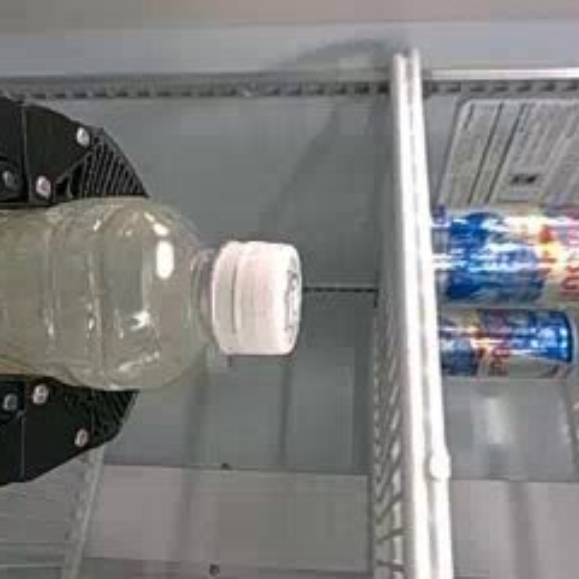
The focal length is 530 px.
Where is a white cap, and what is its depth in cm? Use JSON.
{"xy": [254, 278], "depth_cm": 13.6}
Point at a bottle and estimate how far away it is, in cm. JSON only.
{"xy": [78, 293], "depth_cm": 12.8}
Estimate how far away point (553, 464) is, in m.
0.517
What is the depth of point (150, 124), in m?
0.366
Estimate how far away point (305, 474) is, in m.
0.508
